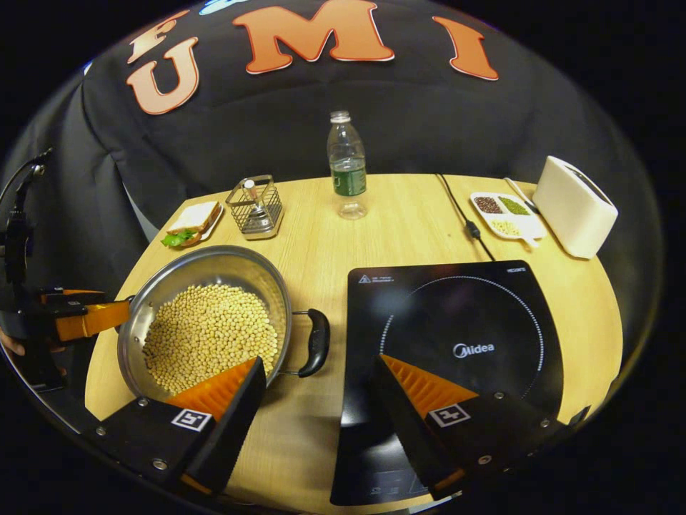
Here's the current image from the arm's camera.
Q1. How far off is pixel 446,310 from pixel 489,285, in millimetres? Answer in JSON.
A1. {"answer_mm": 79}

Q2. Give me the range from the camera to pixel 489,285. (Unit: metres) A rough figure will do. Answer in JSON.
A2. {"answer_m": 0.25}

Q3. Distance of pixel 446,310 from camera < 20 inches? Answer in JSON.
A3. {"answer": true}

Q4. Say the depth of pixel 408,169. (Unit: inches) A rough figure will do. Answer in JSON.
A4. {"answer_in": 24}

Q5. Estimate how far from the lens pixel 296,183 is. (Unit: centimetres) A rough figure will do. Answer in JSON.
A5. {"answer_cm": 61}

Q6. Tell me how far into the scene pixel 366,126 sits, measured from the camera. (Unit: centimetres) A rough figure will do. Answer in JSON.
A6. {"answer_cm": 51}

